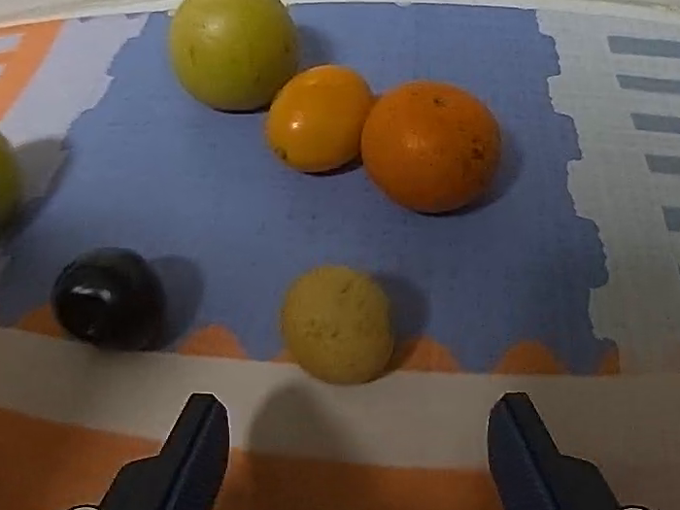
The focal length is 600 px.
Would it be a mistake to describe the dark fruit near (x=108, y=302) as being to the left of the yellow fruit near (x=335, y=320) in this photo?
no
To correct an aim that landed on the yellow fruit near (x=335, y=320) when the green fruit near (x=232, y=30) was the target, which way in the image should it move, left or right?
left
If the wrist camera were aimed at the green fruit near (x=232, y=30), which way should it pan to aim at the dark fruit near (x=108, y=302), right or left?
left
If the screen darkens row by row starting at the bottom, which of the green fruit near (x=232, y=30) or the yellow fruit near (x=335, y=320) goes dark first?
the yellow fruit
